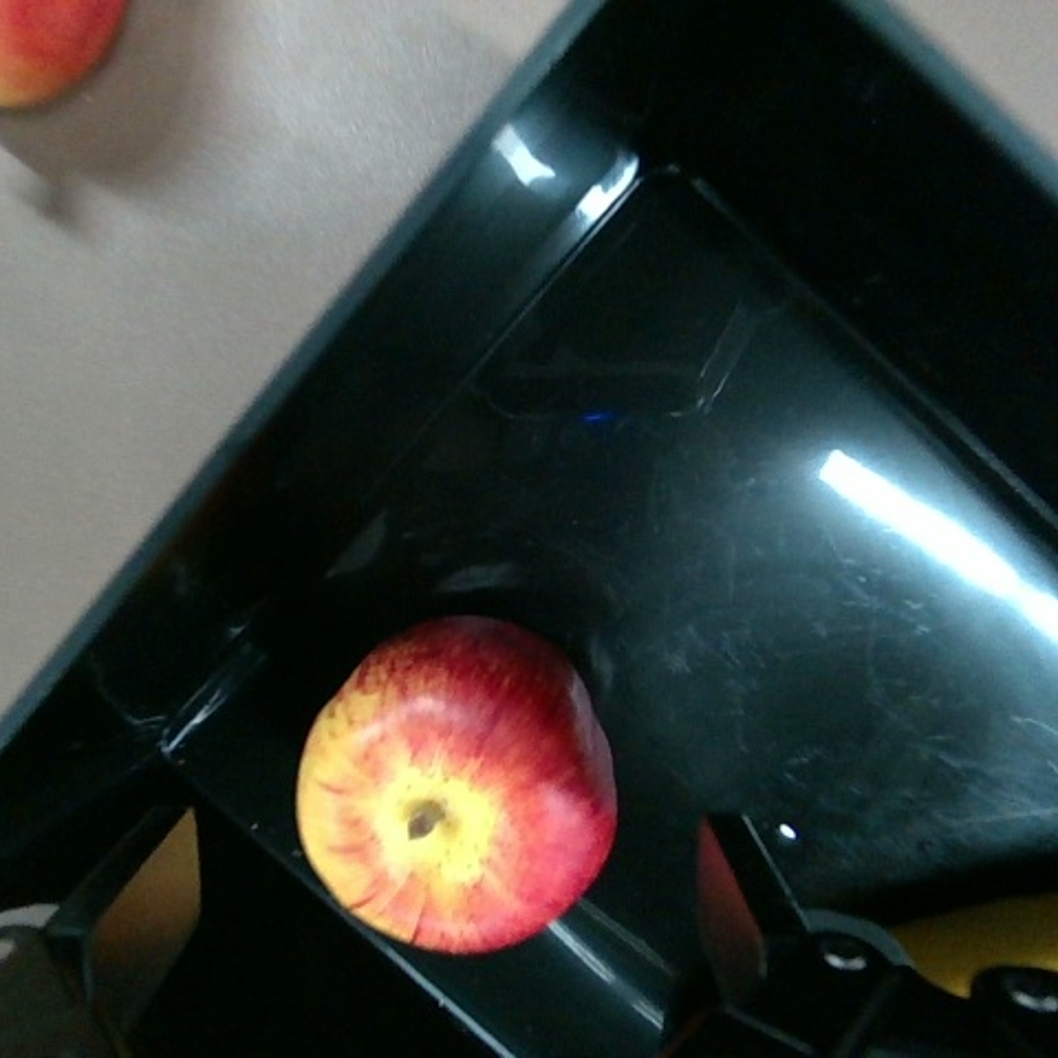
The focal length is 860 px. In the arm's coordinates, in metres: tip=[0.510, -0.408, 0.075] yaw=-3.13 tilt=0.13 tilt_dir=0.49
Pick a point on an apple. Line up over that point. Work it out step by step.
Apple: pixel (457, 787)
Spot straight below the gripper: (455, 835)
Offset right in the image ≈ 0.000 m
Offset up in the image ≈ 0.010 m
Image right, in the arm's axes = (cos(yaw), sin(yaw)) = (cos(-3.13), sin(-3.13)) = (-1.000, -0.012)
Image up, in the arm's axes = (-sin(yaw), cos(yaw)) = (0.012, -1.000)
Move = offset right × image right + offset up × image up = 0.000 × (-1.000, -0.012) + 0.010 × (0.012, -1.000) = (0.000, -0.010) m
Target = tip + move = (0.510, -0.408) + (0.000, -0.010) = (0.510, -0.418) m
Length of the move = √(0.000² + (-0.010)²) = 0.010 m
Lined up before the move (within 0.02 m)? 0.010 < 0.02, so yes
